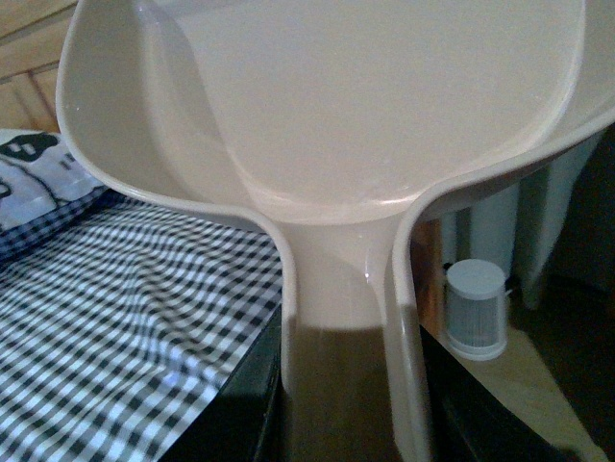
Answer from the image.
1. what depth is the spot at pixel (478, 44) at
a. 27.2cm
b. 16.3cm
b. 16.3cm
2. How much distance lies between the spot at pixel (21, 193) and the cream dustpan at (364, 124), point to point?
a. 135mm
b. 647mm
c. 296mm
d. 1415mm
b. 647mm
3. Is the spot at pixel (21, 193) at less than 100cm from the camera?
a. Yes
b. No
a. Yes
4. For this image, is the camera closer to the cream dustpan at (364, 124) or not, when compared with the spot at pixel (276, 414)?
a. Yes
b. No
b. No
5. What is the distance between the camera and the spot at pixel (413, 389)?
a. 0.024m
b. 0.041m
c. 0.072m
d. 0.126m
c. 0.072m
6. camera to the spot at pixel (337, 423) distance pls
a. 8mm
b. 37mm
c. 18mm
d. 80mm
d. 80mm
